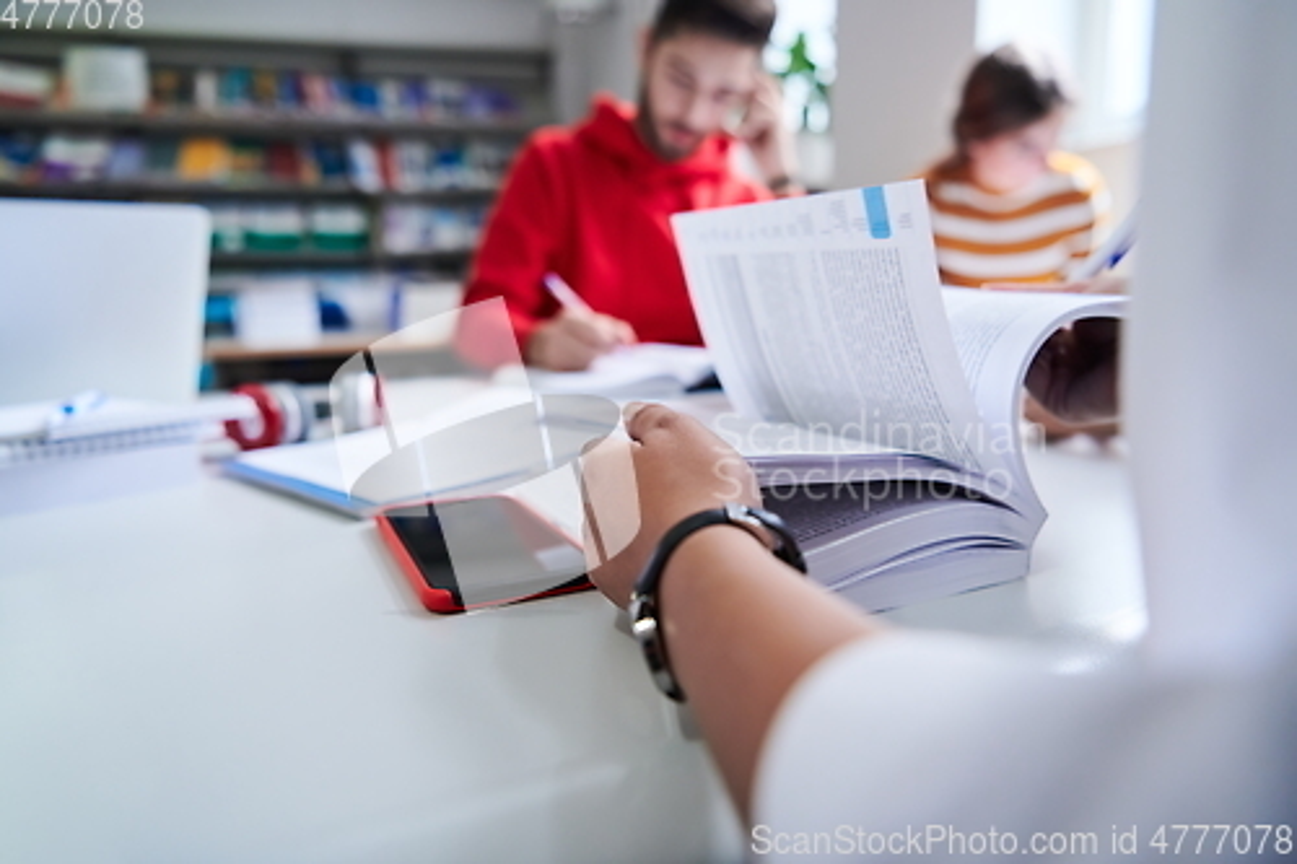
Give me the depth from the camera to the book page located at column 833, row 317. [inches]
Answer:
around 23.2 in
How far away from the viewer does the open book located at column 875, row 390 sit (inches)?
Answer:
around 23.3 in
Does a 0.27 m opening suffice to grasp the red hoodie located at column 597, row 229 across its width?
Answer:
no
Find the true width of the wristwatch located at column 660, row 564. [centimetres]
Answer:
around 6.2 cm
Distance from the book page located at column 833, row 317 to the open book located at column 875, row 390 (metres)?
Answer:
around 0.046 m
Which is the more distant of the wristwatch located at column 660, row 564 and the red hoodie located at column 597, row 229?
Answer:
the red hoodie
